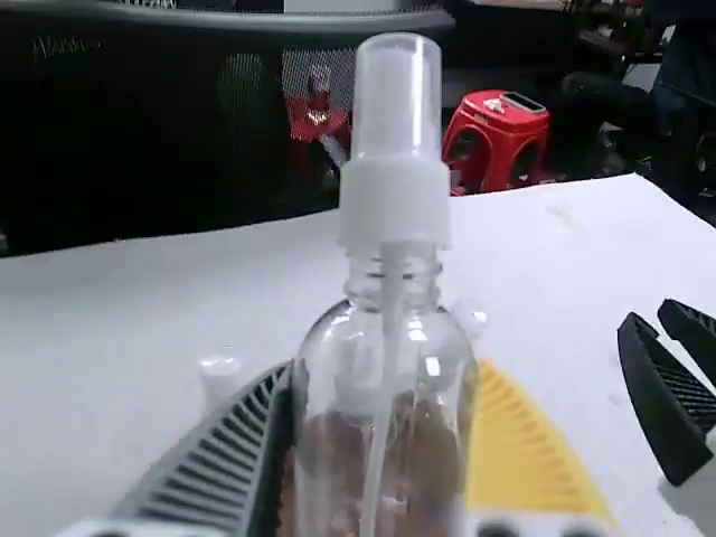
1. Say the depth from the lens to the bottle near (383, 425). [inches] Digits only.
4.1
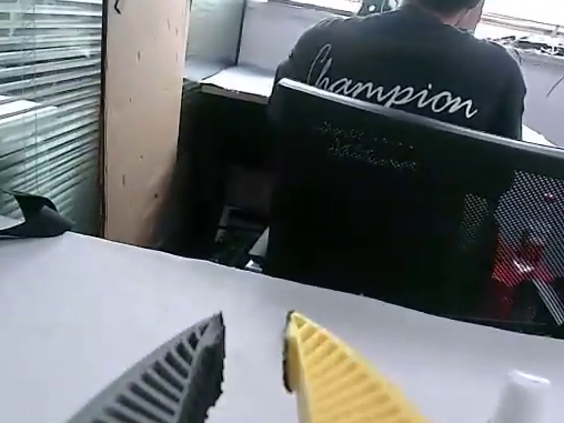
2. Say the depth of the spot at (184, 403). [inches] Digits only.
3.8
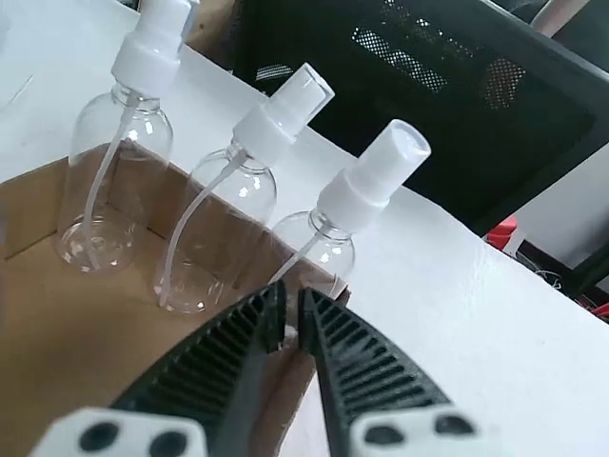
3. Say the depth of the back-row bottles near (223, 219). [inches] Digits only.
8.4
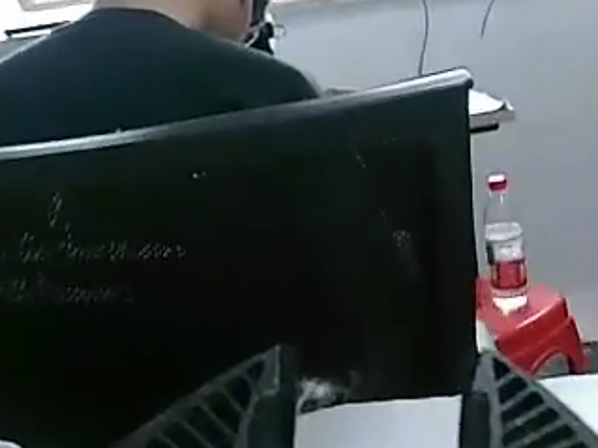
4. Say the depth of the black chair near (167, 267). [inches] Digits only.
23.8
